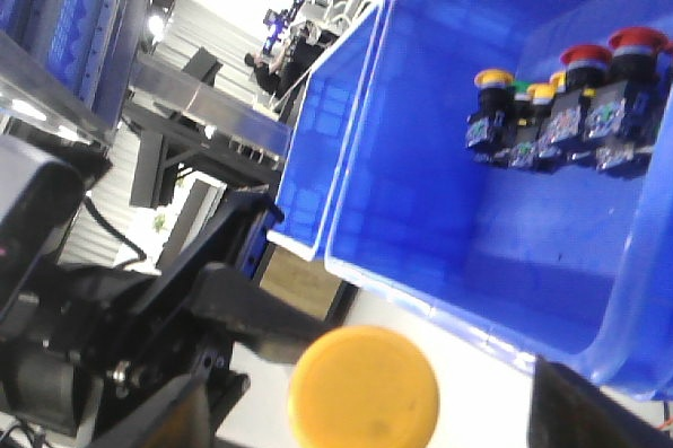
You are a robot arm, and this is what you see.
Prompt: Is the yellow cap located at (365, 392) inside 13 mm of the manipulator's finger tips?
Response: no

